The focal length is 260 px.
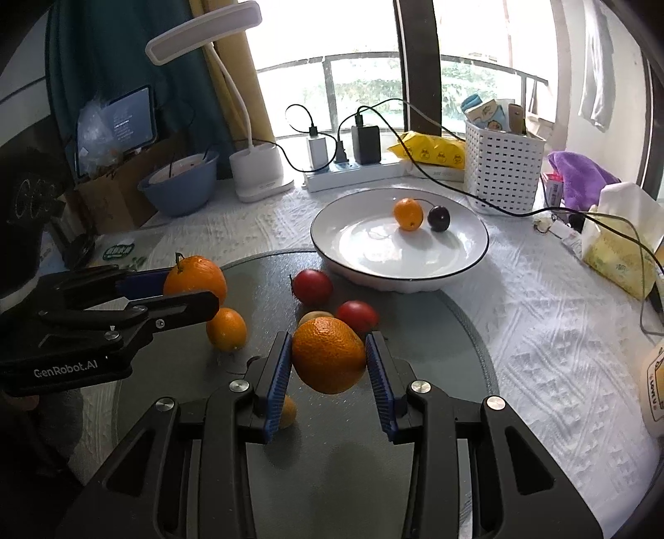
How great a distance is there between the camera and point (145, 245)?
1.138 ft

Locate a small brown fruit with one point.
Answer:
(286, 413)

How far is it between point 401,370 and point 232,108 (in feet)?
1.60

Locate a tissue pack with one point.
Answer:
[618,249]

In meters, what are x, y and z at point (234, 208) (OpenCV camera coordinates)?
(-0.155, -0.103, 0.392)

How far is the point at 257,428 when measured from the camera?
6.4 cm

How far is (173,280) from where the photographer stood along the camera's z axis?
0.14 metres

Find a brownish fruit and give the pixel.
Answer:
(311, 315)

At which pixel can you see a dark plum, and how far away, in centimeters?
(439, 219), 25.2 centimeters

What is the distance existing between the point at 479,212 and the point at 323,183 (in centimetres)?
24.3

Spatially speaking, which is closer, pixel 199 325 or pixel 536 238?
pixel 199 325

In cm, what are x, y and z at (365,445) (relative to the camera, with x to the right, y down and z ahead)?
(2.2, 10.2, 12.4)

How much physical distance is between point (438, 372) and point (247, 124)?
450mm

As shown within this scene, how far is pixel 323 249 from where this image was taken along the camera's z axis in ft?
0.77

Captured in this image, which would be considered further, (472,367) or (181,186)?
(181,186)

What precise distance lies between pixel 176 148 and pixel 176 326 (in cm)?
54.3

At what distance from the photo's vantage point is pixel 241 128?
1.341ft

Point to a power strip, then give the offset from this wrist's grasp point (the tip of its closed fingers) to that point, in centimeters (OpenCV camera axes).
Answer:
(353, 174), offset (3.9, -19.5, 26.8)

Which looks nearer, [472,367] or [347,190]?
[472,367]

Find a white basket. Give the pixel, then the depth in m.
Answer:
(502, 170), 0.245 m

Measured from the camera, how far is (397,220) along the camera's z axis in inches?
10.56

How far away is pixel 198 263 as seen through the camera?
14.3cm

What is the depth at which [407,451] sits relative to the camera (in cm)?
11.6
